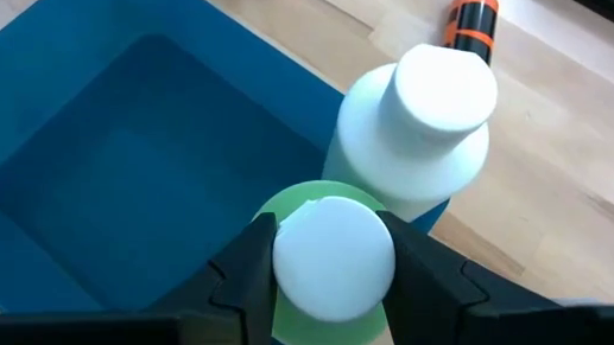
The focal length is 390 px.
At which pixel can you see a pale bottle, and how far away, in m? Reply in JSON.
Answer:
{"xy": [418, 134], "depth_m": 0.100}

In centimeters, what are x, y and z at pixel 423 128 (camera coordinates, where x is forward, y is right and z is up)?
(9.7, 2.9, 1.1)

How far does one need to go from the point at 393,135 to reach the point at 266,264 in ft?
0.171

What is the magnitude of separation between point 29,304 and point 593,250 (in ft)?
1.076

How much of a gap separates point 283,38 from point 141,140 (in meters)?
0.129

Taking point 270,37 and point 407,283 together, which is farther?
point 270,37

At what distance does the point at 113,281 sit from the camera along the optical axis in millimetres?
236

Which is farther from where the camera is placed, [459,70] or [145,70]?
[145,70]

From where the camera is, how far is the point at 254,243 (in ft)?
0.273

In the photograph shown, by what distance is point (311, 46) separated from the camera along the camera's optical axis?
29.3 cm

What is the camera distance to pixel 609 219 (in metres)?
0.260

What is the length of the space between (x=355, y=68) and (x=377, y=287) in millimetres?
230

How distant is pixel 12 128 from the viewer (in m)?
0.246

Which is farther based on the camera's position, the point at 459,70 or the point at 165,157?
the point at 165,157

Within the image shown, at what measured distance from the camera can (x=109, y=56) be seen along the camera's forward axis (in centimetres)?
27.7

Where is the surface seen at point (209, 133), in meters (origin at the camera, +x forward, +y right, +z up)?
(0.268, -0.068, 0.027)

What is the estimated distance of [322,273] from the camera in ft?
0.274

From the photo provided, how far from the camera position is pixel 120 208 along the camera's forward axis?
0.822ft
